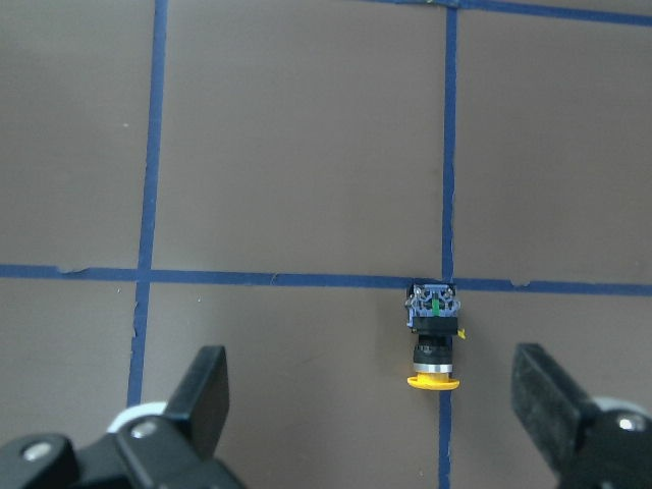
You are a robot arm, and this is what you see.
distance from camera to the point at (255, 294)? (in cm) Roughly 37.1 cm from the viewpoint.
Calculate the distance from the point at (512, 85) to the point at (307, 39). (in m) Estimated: 0.177 m.
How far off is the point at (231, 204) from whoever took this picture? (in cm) It's roughly 37.5 cm from the lens.
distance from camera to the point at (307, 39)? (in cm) I'd estimate 38.9 cm.
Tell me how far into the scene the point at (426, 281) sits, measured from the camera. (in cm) That's 38.4 cm.
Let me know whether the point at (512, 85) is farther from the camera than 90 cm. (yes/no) No
